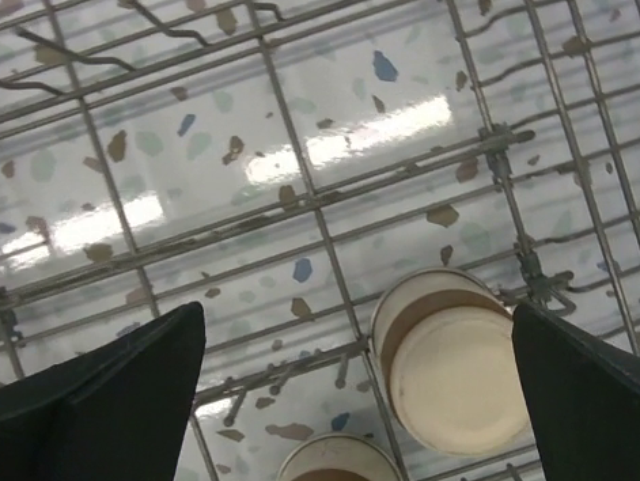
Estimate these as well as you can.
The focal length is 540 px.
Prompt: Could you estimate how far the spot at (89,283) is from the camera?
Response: Looks like 35.9 centimeters.

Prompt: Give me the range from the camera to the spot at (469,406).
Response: Maybe 21.7 centimeters.

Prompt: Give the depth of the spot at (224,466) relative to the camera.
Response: About 35.9 centimeters from the camera.

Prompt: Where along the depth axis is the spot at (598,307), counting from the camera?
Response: Around 33.6 centimeters.

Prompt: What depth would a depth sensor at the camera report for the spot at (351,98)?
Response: Roughly 34.0 centimeters.

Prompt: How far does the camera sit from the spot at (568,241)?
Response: Somewhere near 33.4 centimeters.

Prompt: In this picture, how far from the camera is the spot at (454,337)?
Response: That's 21.5 centimeters.

